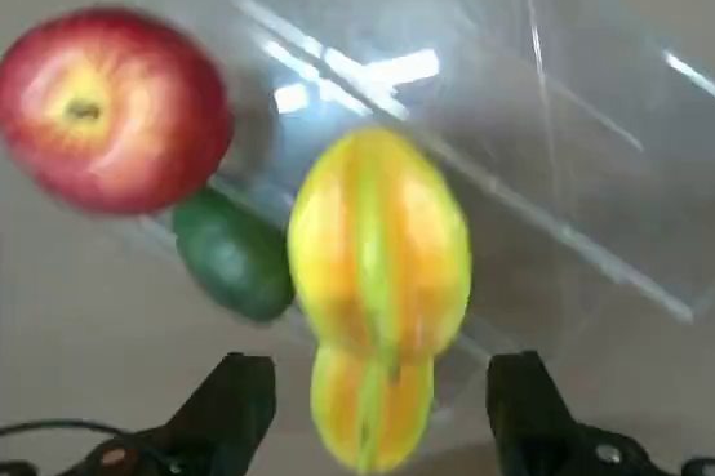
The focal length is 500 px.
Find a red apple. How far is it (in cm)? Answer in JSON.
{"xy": [115, 110], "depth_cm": 17.0}
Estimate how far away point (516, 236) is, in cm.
34.5
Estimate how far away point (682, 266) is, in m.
0.349
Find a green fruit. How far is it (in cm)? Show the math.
Position in the image: (235, 257)
Opposite edges: (209, 295), (257, 214)
Apparent size = √((257 − 209)² + (295 − 214)²) = 94 px
Actual size ≈ 5.1 cm
Depth = focal length × actual size ÷ apparent size = 500 × 5.1 ÷ 94 = 27.1 cm
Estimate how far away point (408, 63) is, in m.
0.322
